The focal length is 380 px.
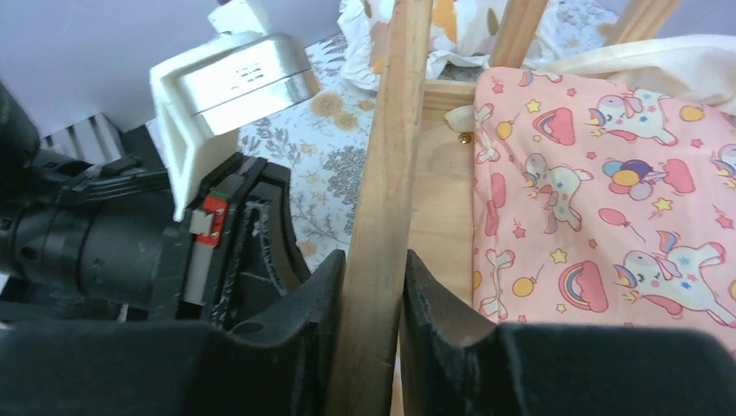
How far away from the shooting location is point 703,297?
0.755 feet

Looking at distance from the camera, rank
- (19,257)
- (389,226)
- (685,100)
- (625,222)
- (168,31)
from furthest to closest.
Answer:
(168,31) > (685,100) > (625,222) > (19,257) > (389,226)

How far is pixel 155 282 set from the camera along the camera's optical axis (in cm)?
14.3

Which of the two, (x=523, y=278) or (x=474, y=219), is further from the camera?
(x=474, y=219)

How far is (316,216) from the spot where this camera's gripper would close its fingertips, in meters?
0.30

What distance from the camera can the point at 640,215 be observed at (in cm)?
25.7

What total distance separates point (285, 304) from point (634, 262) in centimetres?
25.3

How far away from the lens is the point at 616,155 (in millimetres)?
275

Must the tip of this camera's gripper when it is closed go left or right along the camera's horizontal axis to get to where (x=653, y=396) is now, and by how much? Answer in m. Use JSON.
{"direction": "right", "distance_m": 0.023}

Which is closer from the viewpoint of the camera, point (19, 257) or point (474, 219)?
point (19, 257)

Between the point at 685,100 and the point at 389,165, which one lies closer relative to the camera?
the point at 389,165

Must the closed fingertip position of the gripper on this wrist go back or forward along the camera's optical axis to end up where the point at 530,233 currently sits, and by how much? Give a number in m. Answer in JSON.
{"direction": "forward", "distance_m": 0.138}

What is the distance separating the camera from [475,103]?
317mm

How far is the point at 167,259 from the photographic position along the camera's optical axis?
140mm

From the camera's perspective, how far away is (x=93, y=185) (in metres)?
0.15

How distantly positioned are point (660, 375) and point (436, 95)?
335 mm

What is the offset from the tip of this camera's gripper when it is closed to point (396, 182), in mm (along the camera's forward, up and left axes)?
(-31, 28, -8)

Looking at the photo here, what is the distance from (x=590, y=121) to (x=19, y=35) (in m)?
0.59

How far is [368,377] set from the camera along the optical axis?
9.7cm

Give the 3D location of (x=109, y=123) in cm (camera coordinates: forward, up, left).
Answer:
(53.3, 12.8, 37.6)

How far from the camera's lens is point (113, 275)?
0.493 ft

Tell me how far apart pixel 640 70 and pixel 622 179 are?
95mm

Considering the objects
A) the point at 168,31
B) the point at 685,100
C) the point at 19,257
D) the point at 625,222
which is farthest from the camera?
the point at 168,31

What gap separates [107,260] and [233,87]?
0.09 meters

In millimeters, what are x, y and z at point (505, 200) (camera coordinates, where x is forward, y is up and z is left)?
(299, 9, -107)

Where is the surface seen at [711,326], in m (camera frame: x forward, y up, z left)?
(0.224, -0.069, -0.205)
